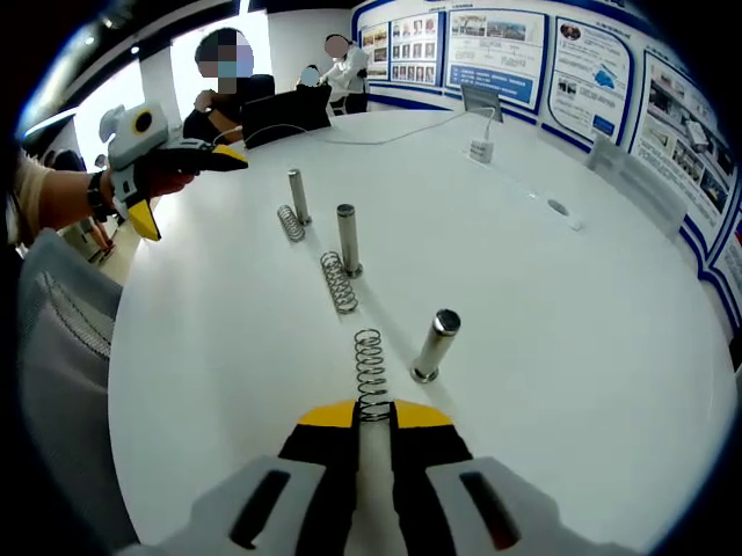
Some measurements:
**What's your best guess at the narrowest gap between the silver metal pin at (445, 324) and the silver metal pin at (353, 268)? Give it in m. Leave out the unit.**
0.080

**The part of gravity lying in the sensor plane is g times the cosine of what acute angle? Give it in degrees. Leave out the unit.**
48

